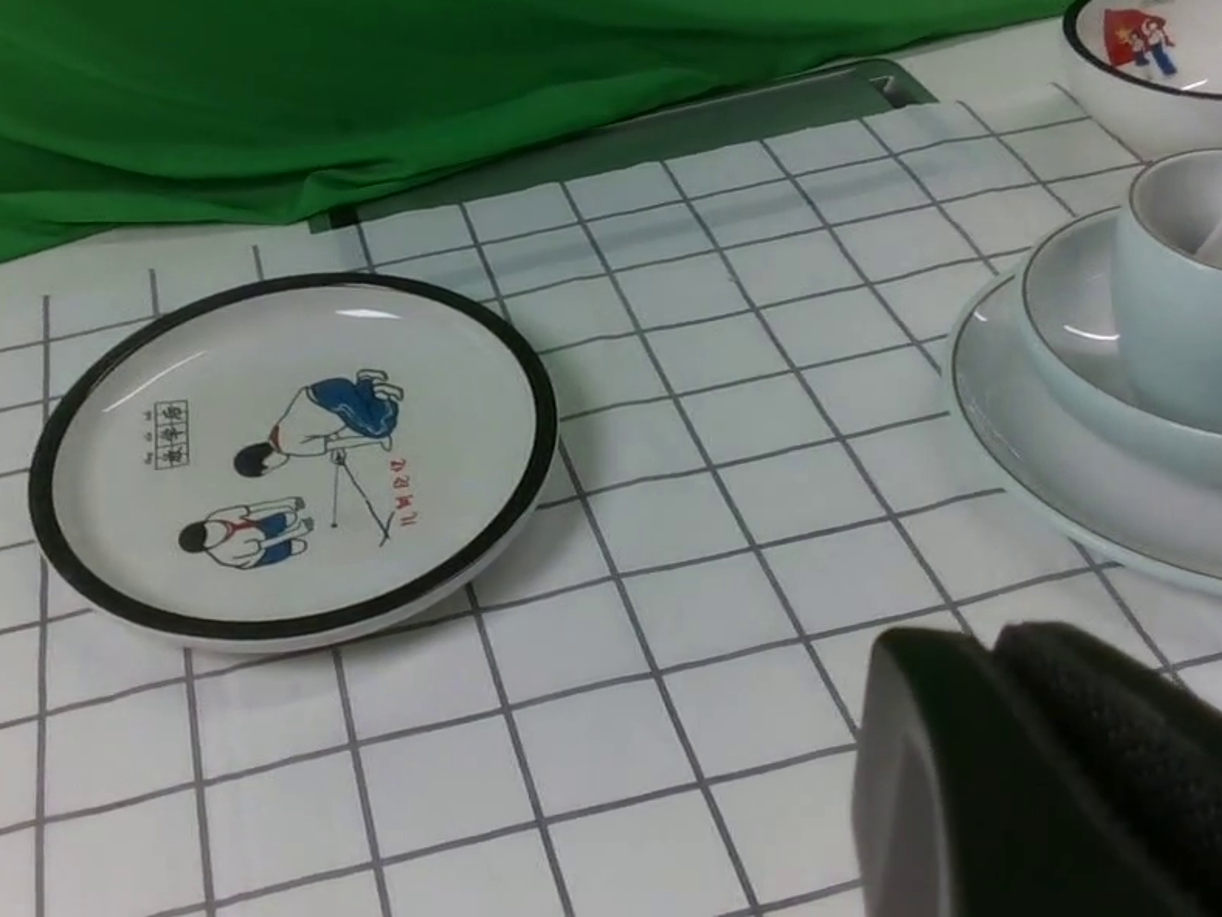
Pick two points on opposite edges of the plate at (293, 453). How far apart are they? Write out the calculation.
Actual size ≈ 18.4 cm
Edges: (39, 542), (550, 383)
Size in the image = sqrt((550 - 39)^2 + (542 - 383)^2) = 535 px
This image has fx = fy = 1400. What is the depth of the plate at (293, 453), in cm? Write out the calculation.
Distance from the camera = focal length * actual size / size in the image = 1400 * 18.4 / 535 = 48.1 cm
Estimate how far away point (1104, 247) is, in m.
0.489
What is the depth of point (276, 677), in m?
0.444
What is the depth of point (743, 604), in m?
0.443
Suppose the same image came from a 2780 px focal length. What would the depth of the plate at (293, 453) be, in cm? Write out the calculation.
Distance from the camera = focal length * actual size / size in the image = 2780 * 18.4 / 535 = 95.6 cm
